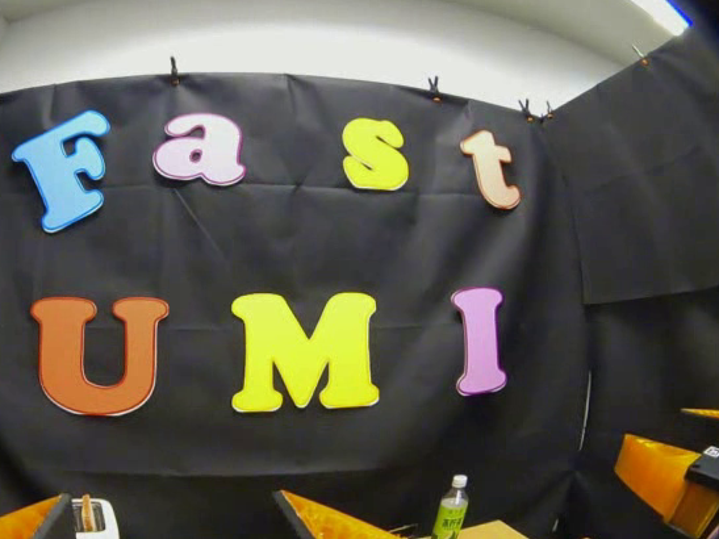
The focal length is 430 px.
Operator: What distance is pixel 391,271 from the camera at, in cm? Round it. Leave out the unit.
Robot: 101
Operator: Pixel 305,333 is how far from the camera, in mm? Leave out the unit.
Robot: 901
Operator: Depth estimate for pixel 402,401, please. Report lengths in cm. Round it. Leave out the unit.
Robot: 94
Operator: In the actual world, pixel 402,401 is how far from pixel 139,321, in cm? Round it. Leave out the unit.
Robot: 63
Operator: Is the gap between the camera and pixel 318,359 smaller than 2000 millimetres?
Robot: yes
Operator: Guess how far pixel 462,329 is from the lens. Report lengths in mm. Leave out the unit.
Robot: 1007
